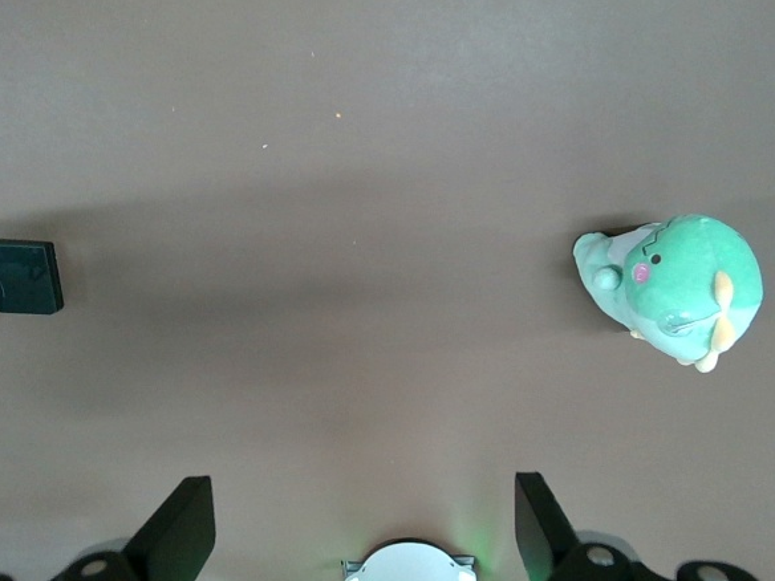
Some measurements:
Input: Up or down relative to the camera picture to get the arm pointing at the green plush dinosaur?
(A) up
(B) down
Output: (A) up
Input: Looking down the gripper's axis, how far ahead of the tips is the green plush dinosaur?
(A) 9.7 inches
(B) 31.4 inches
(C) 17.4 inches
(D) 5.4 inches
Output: (A) 9.7 inches
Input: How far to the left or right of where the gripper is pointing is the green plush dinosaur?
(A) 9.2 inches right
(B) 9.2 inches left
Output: (A) 9.2 inches right
